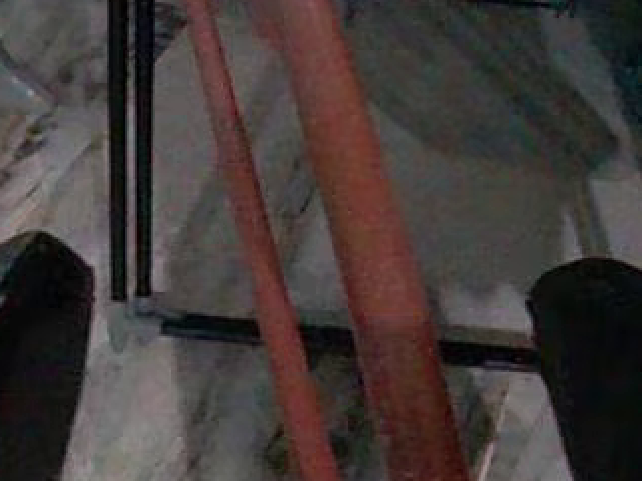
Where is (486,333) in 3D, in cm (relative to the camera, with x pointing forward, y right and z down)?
(90.4, 17.8, 10.1)

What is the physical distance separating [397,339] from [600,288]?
0.025 metres

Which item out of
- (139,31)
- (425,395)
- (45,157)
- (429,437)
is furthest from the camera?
(45,157)

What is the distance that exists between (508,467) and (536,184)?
37.5 cm

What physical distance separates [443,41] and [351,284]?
1132mm

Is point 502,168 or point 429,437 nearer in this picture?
point 429,437

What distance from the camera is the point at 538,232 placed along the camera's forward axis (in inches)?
39.06

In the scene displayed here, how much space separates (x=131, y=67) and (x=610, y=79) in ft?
2.397

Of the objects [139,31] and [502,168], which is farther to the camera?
[502,168]

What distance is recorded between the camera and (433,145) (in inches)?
41.54

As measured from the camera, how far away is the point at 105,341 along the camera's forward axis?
2.804ft

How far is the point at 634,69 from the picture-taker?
1139 mm

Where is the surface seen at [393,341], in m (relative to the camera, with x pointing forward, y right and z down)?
(0.088, 0.008, 0.011)

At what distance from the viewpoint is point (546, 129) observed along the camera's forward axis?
3.591 ft

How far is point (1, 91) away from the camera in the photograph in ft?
3.434

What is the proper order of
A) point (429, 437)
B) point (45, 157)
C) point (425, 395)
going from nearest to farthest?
1. point (425, 395)
2. point (429, 437)
3. point (45, 157)

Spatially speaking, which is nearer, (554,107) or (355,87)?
(355,87)

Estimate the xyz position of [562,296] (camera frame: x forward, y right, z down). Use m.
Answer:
(0.102, 0.029, 0.007)

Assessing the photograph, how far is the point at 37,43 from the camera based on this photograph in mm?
1106

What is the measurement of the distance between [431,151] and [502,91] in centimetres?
15.9

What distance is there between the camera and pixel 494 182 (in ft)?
3.380

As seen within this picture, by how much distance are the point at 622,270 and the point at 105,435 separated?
2.513ft

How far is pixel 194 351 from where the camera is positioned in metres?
0.859
